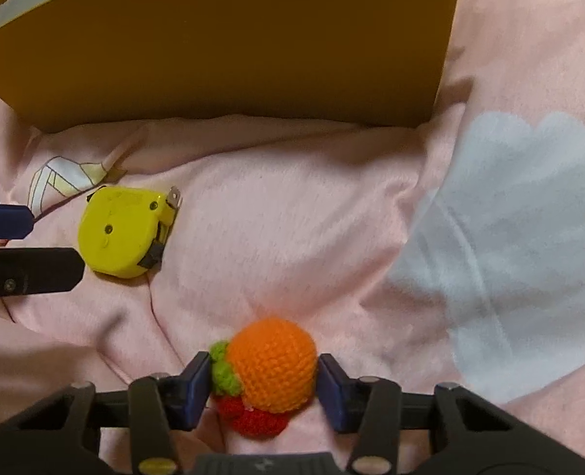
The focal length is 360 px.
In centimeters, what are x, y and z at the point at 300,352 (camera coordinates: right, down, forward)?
(0.3, 4.3, 13.2)

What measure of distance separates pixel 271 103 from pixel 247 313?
0.117 meters

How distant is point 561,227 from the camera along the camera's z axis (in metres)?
0.103

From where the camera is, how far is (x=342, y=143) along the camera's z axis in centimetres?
19.2

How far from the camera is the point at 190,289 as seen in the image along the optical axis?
17.6 centimetres

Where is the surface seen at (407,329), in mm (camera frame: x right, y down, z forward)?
(50, 38, 148)

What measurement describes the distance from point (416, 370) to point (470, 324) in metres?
0.031

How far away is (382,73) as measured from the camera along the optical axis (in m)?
0.162

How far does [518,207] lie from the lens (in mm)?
115

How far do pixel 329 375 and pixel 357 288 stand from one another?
0.192 ft

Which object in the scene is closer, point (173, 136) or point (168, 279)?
point (168, 279)

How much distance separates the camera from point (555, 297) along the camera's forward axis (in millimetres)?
105

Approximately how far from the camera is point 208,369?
0.414 ft

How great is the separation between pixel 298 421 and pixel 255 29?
17.2cm

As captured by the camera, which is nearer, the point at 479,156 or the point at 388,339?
the point at 479,156

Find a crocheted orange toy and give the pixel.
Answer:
(272, 370)

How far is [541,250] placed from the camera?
10.9 cm

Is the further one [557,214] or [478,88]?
[478,88]
